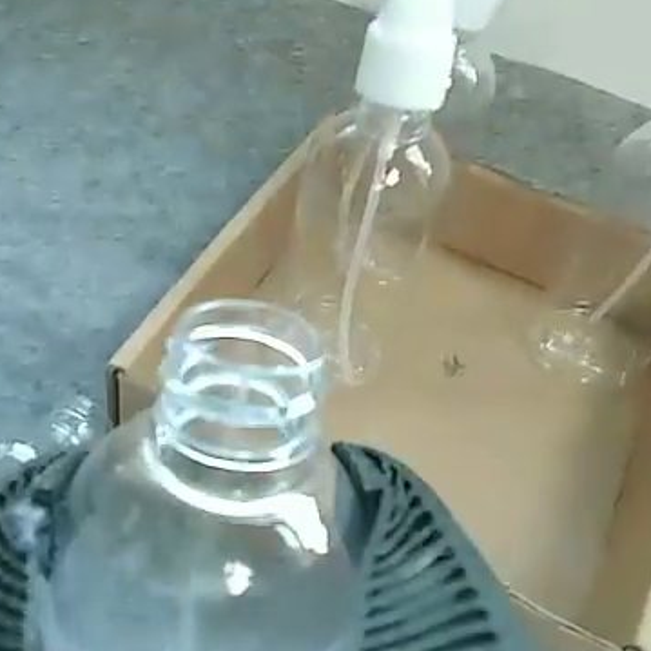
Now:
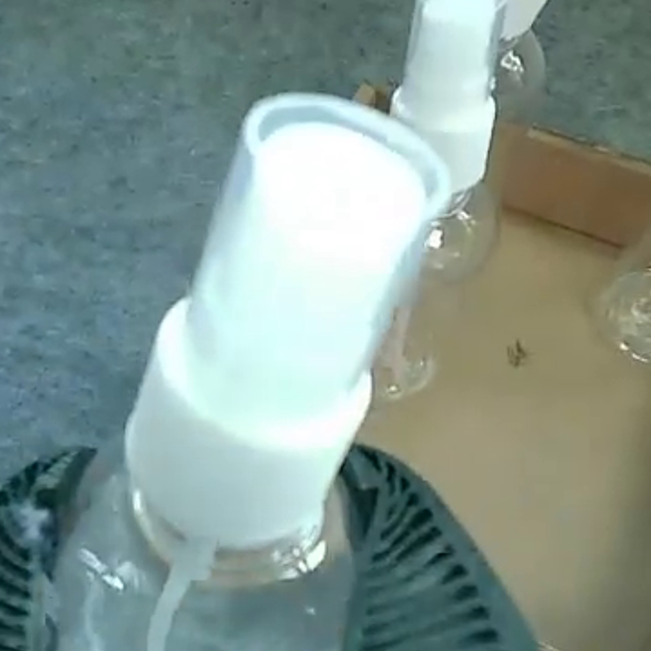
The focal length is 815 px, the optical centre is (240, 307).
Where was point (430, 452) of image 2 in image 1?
[366, 437]
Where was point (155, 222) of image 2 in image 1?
[121, 218]
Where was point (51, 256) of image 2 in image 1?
[15, 232]
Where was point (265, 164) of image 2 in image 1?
moved
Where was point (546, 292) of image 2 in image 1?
[482, 318]
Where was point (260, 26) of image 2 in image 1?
[239, 87]
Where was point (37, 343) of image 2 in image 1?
out of view
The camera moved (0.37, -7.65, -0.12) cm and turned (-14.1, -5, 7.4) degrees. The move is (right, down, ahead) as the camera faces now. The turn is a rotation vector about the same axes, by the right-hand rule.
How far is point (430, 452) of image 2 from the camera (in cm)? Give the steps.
In image 1: (366, 437)
Lens distortion: small
Corrected for the turn = (366, 437) rotated by (14.1, 5, -7.4) degrees = (442, 214)
Disparity in y = 214 - 452 = -238 px
Pixels from centre = 214 - 307 = -93 px
Depth = (focal length * move down - pixels from centre * move ahead) / disparity = (815 * (-7.65) - (-93) * (-0.12)) / (-238) = (-6234.75 - 11.16) / (-238) = -6245.91 / (-238) = 26.2 cm
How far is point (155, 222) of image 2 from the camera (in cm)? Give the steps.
In image 1: (121, 218)
Lens distortion: small
Corrected for the turn = (121, 218) rotated by (14.1, 5, -7.4) degrees = (164, 20)
Disparity in y = 20 - 222 = -202 px
Pixels from centre = 20 - 307 = -287 px
Depth = (focal length * move down - pixels from centre * move ahead) / disparity = (815 * (-7.65) - (-287) * (-0.12)) / (-202) = (-6234.75 - 34.44) / (-202) = -6269.19 / (-202) = 31.0 cm
